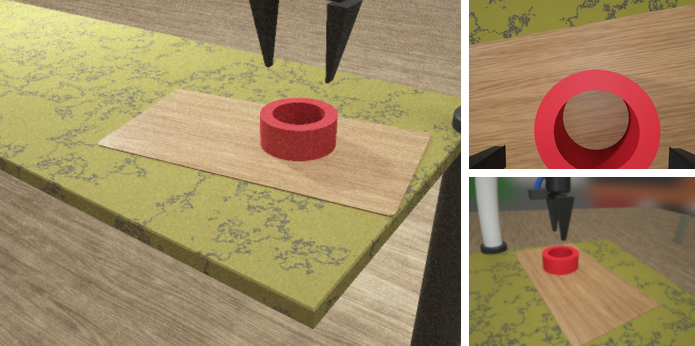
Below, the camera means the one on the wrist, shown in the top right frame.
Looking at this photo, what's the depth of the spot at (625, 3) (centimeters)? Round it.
It's about 19 centimeters away.
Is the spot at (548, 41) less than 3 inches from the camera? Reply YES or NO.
NO
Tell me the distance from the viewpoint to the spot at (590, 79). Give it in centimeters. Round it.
I'd say 15 centimeters.
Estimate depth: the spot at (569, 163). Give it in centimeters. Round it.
Close to 16 centimeters.
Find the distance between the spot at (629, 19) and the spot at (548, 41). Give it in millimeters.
About 94 millimeters, straight-line.
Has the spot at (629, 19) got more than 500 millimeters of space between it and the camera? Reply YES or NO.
NO
